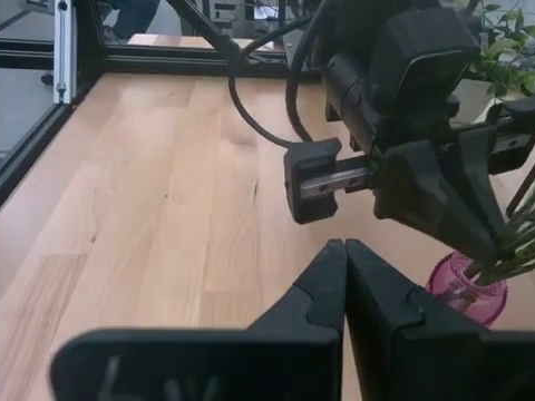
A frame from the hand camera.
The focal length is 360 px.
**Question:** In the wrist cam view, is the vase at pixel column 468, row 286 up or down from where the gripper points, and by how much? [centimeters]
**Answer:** down by 6.7

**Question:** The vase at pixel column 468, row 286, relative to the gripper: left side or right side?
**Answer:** right

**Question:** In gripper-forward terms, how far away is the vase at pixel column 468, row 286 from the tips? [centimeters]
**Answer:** 8.4

